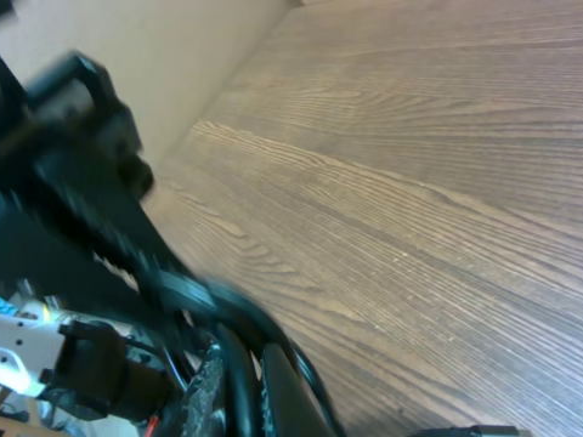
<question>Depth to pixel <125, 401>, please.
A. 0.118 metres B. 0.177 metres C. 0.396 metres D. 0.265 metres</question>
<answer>C.</answer>
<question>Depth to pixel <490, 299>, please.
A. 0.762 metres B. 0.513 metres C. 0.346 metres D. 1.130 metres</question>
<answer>C.</answer>
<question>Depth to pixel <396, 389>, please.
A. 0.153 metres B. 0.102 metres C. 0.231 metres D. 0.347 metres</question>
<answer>D.</answer>
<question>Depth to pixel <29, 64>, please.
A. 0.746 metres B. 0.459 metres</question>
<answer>A.</answer>
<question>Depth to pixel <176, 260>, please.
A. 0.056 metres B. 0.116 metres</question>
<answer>B.</answer>
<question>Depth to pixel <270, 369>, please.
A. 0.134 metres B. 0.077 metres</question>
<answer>B.</answer>
